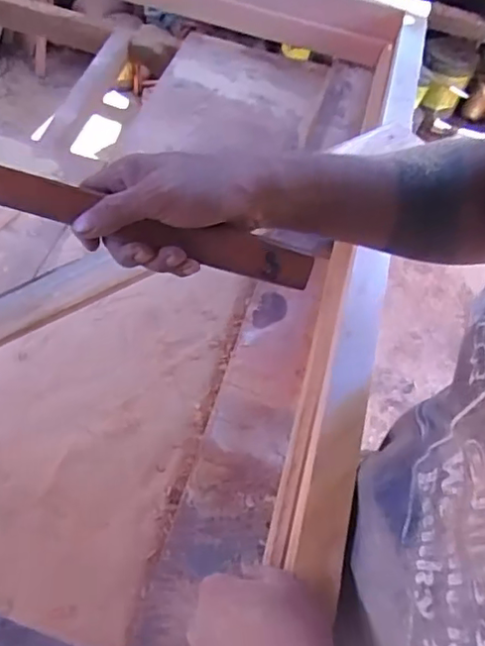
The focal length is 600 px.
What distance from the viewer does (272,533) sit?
47.5cm

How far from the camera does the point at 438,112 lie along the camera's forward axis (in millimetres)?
2079

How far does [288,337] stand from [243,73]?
1.672ft

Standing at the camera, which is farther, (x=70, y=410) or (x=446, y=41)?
(x=446, y=41)

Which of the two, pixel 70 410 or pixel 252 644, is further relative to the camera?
pixel 70 410

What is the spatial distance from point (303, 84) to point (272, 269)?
668mm

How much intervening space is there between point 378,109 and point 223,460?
1.958 feet

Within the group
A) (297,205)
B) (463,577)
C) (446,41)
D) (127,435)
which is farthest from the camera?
(446,41)

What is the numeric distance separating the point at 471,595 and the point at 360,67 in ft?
2.890

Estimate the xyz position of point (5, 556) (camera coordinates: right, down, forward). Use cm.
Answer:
(-20.2, 19.7, 49.6)

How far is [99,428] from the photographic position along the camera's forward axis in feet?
1.883

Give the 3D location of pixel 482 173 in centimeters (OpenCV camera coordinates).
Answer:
(16.9, -10.8, 44.2)

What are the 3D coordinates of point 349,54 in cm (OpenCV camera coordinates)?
(17.3, -44.5, 98.8)

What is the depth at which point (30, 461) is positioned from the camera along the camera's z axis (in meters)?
0.537

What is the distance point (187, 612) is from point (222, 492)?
0.329ft

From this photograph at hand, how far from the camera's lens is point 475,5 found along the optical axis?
1.866 m

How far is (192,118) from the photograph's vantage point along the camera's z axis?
0.899 m

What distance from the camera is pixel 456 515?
11.96 inches

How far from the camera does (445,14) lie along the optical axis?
6.154ft

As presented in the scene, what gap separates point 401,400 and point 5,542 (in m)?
1.267

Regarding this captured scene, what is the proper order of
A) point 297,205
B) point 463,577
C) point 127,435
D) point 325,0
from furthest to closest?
point 325,0
point 127,435
point 297,205
point 463,577

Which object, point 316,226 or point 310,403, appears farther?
point 310,403

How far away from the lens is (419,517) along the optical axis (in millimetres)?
348
